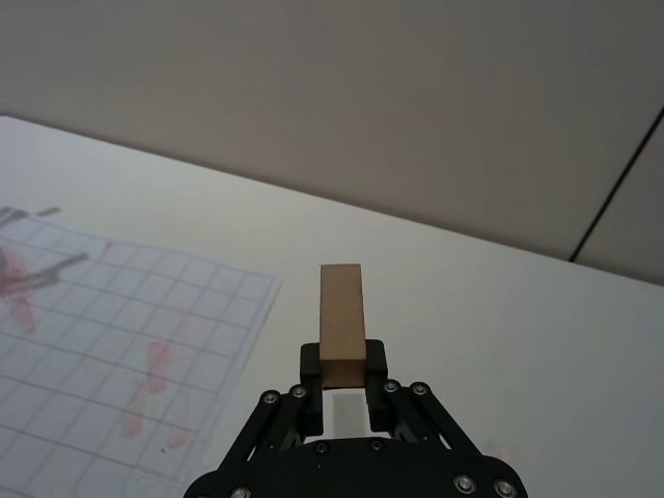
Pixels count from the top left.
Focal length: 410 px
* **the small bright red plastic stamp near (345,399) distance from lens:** Not visible.
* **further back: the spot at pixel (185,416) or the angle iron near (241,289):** Not in view.
